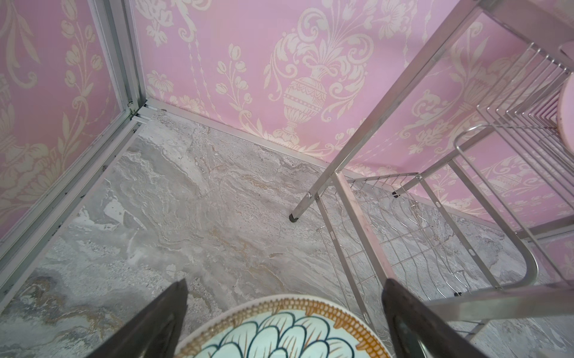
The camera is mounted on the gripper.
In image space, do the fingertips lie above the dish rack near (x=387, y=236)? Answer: no
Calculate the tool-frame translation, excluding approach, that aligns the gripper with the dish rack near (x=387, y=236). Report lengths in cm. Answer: 22.7 to the right; 21.9 down
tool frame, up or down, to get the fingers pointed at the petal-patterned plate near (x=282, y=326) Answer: down
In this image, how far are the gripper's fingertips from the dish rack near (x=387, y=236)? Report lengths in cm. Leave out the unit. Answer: 41.6
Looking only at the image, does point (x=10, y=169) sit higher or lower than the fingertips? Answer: higher
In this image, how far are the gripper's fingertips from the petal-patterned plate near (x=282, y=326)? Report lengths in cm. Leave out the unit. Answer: 6.5
